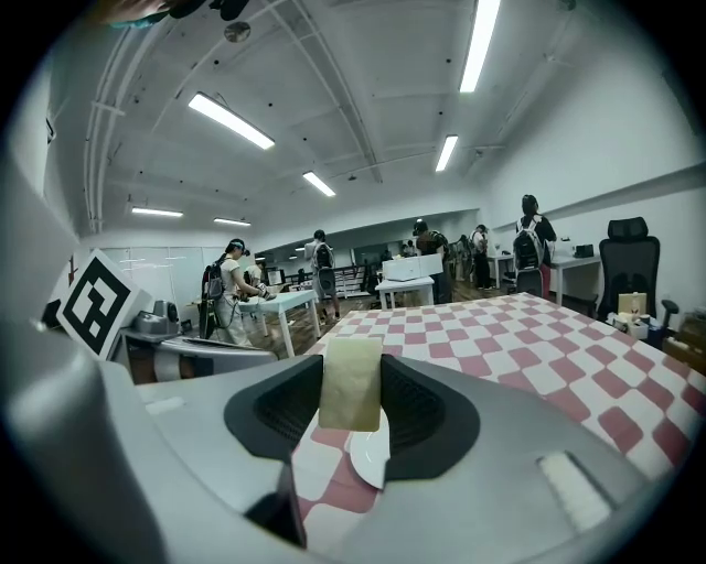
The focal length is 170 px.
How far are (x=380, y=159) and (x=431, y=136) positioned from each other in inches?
48.60

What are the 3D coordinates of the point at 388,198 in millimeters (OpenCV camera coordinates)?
(979, -2162, 4401)

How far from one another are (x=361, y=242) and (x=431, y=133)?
11.956ft

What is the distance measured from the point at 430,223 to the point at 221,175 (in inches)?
237.49

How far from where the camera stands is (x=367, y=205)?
457.7 centimetres

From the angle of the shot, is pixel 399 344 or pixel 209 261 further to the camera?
pixel 209 261

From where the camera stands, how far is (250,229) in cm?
571.5

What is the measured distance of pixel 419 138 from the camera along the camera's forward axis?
2.691m

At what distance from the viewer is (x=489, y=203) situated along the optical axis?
3354mm

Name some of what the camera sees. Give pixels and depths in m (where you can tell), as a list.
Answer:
- plate (370, 454)
- food (351, 381): 0.090 m

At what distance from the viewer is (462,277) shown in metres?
4.571

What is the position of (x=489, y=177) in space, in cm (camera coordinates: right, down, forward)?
(325.8, -236.2, 302.9)

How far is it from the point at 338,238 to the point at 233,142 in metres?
4.041

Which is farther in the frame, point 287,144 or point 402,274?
point 287,144

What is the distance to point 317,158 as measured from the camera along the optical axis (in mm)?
3265

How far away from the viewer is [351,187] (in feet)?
15.037

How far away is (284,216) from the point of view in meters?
5.257

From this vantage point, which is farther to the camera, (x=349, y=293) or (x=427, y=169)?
(x=349, y=293)
